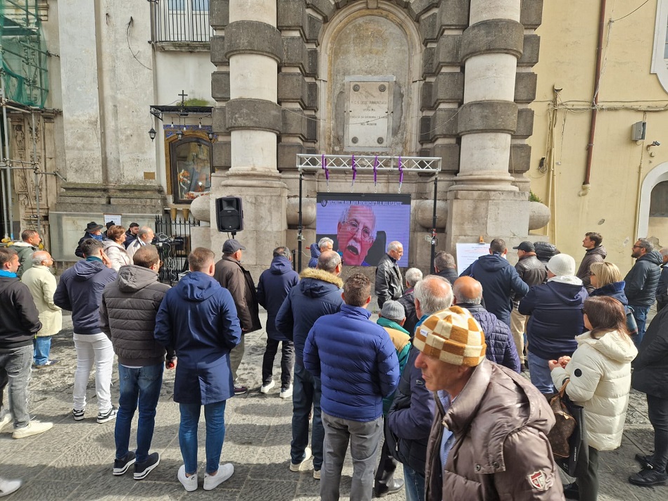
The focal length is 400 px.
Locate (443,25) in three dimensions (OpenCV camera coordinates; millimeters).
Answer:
(2356, -4856, 8597)

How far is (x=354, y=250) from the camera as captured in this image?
856 centimetres

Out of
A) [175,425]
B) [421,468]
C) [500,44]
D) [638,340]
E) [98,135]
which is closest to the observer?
[421,468]

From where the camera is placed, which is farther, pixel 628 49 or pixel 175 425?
pixel 628 49

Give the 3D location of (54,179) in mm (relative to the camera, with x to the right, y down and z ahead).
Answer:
(-9281, -2370, 13202)

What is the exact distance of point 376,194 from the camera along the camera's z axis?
8212mm

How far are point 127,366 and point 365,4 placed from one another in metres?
9.56

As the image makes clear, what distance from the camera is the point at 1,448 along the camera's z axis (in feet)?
11.3

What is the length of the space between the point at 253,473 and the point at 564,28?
12.3 metres

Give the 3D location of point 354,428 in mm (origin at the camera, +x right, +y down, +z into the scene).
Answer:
(127, 1109, 2471)

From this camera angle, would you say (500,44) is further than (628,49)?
No

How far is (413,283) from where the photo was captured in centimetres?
390

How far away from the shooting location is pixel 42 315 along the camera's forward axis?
494 cm

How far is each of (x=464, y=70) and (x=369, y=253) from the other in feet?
15.1

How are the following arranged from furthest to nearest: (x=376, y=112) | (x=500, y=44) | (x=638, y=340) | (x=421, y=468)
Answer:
1. (x=376, y=112)
2. (x=500, y=44)
3. (x=638, y=340)
4. (x=421, y=468)

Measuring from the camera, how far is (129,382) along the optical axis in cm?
306

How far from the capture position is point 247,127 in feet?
27.1

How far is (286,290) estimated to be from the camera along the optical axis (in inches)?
169

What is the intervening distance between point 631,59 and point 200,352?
41.6ft

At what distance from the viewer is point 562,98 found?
1051cm

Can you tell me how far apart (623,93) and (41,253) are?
13.0 m

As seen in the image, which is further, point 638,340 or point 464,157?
point 464,157

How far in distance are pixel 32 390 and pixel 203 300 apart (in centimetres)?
330
